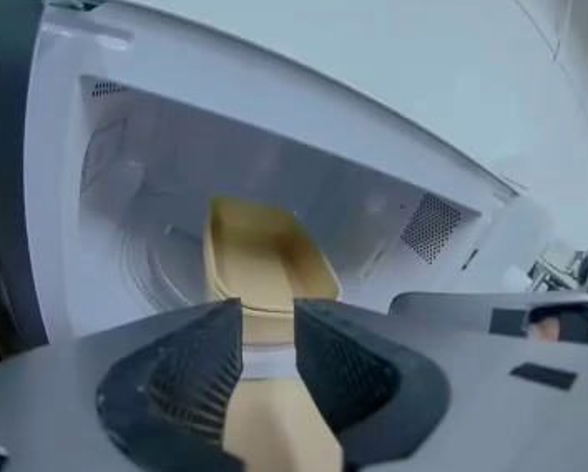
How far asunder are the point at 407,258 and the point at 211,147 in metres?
0.31

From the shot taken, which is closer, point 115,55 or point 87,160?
point 115,55

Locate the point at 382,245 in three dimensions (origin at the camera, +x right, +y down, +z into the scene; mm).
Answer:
(107, 13, 303)

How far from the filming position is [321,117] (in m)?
0.11

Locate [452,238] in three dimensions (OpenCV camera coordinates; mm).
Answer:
(151, 8, 227)

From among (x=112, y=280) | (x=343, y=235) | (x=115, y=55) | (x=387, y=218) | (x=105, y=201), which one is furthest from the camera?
(x=343, y=235)

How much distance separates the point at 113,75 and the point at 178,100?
2.9cm

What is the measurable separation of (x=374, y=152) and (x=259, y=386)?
242mm

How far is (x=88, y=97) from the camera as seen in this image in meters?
0.08

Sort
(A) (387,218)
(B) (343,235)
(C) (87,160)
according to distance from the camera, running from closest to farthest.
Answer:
(C) (87,160) → (A) (387,218) → (B) (343,235)

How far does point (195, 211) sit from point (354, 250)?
23.5 cm

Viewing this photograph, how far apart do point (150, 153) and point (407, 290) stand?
0.38 meters

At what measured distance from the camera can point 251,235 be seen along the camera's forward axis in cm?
32.3

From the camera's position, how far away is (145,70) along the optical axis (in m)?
0.07

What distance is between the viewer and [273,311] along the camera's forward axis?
19.2cm

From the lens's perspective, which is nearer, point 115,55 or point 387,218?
point 115,55

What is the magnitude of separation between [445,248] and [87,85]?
29.4cm

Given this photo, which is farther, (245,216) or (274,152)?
(274,152)

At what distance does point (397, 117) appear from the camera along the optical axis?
0.12 metres

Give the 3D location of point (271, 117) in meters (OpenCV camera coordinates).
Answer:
(-0.009, -0.051, 0.100)

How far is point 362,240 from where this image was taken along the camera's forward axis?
332 mm

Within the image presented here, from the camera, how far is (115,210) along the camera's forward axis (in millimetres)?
254

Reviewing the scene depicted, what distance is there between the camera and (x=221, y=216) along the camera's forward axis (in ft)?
1.02
